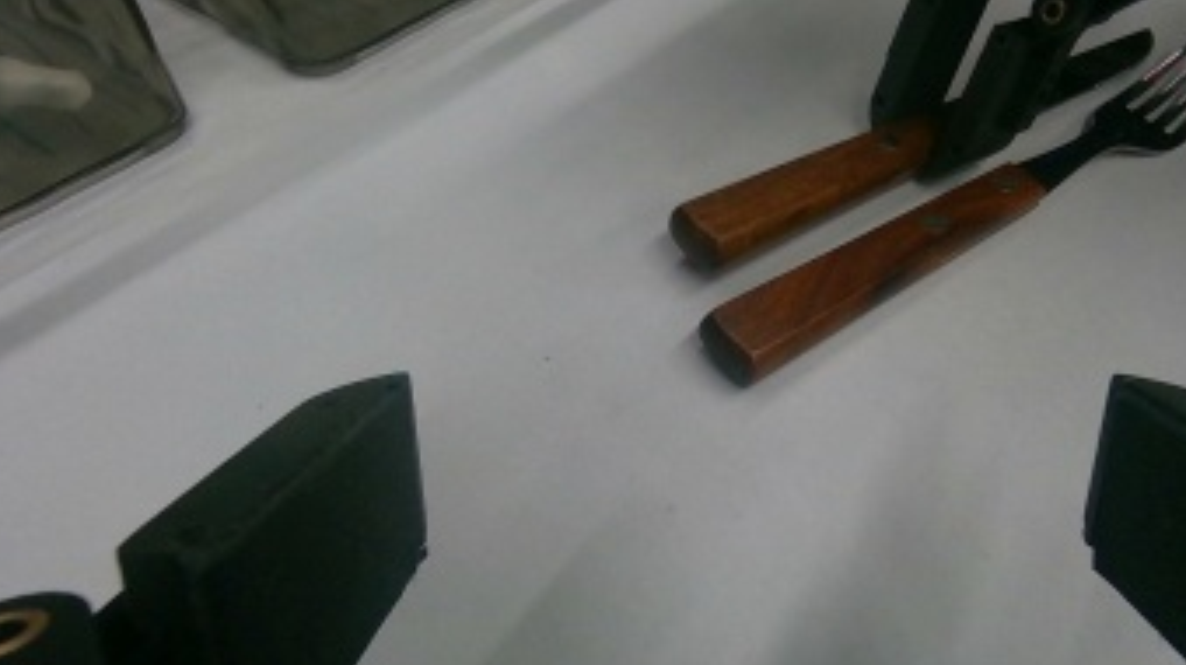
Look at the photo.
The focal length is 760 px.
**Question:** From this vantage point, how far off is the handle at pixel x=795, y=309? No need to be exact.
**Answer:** Its depth is about 6 inches.

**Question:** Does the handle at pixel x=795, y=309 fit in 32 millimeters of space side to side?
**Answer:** yes

